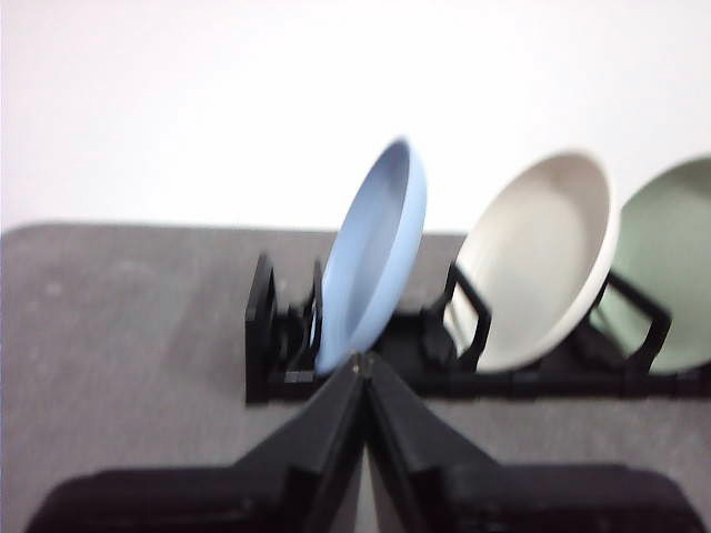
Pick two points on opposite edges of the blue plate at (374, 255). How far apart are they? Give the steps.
Real size ≈ 18.7 cm
Edge pixels: (327, 372), (414, 149)
Size in the image = √((414 - 327)² + (372 - 149)²) = 239 px
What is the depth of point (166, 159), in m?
0.72
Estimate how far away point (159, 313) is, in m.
0.52
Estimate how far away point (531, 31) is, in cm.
69.7
